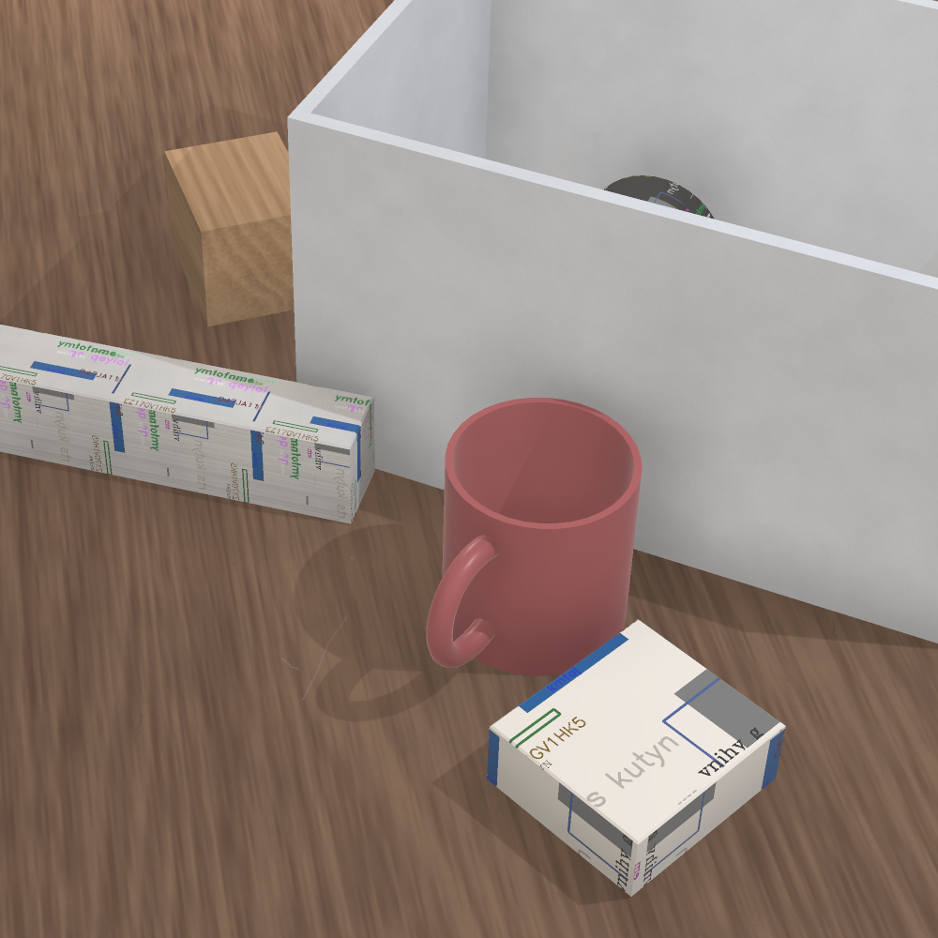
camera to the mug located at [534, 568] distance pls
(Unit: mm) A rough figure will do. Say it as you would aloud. Eight hundred eleven millimetres
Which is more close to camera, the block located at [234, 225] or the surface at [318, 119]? The surface at [318, 119]
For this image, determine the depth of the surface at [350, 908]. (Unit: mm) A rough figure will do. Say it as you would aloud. Seven hundred sixty-five millimetres
